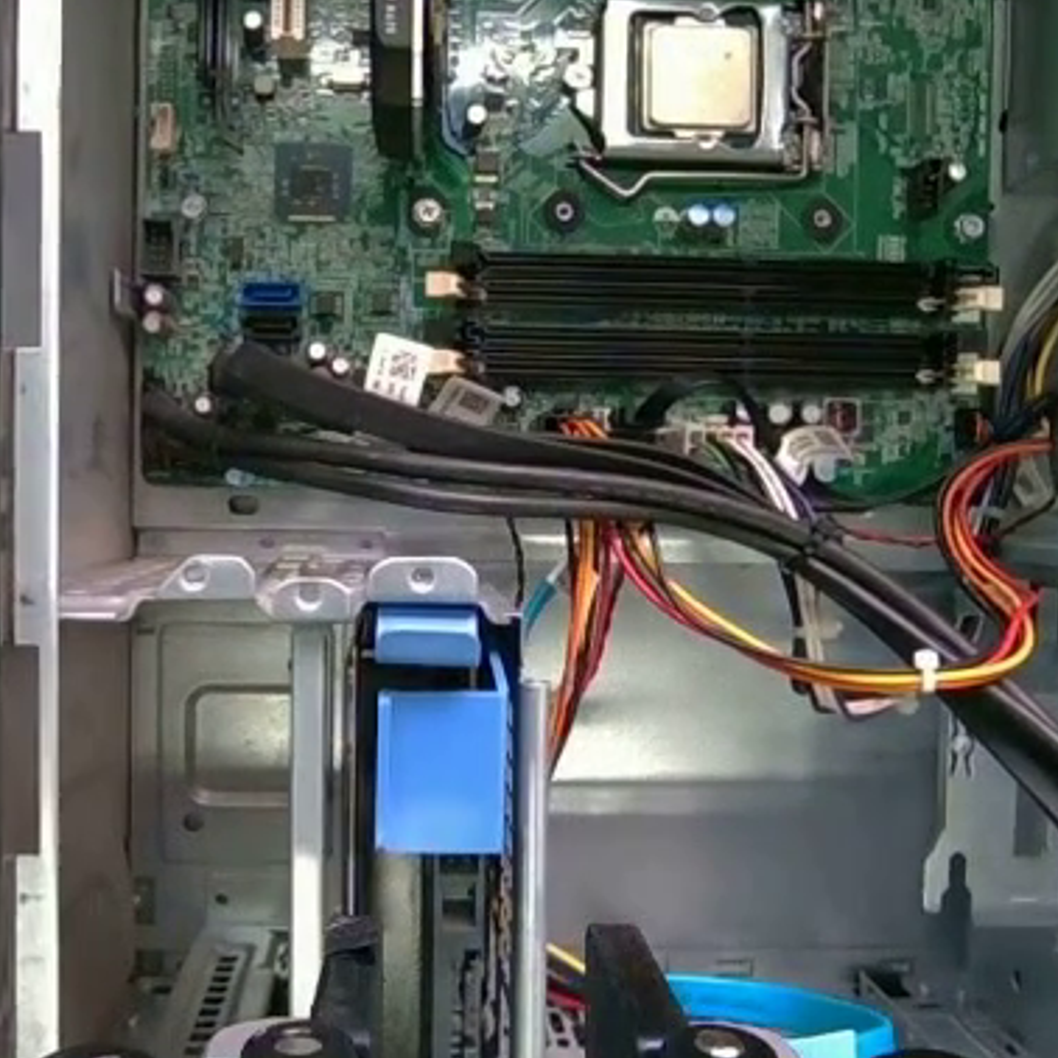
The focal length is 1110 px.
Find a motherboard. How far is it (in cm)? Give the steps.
Location: (530, 132)
Edges: (141, 169), (989, 169)
Size in the image = 989 - 141 = 848 px
True size ~ 24.5 cm
Depth = focal length * true size / size in the image = 1110 * 24.5 / 848 = 32.1 cm
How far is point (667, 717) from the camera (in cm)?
33.8
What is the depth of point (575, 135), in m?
0.32
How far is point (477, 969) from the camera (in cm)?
18.5
